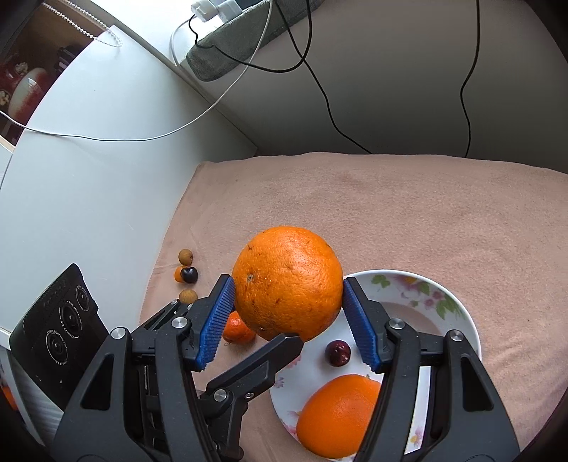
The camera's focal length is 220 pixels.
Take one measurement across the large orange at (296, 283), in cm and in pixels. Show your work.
Real size ≈ 5.8 cm
Edge pixels: (235, 281), (342, 285)
Apparent size = √((342 − 235)² + (285 − 281)²) = 107 px
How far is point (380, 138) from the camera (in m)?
0.352
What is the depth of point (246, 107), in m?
0.413
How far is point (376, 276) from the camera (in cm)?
15.6
